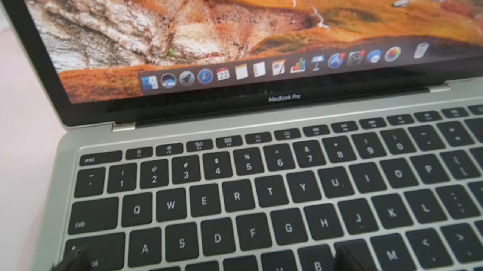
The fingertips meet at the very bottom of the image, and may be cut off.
fingertip distance (the laptop at (265, 48))	111 millimetres
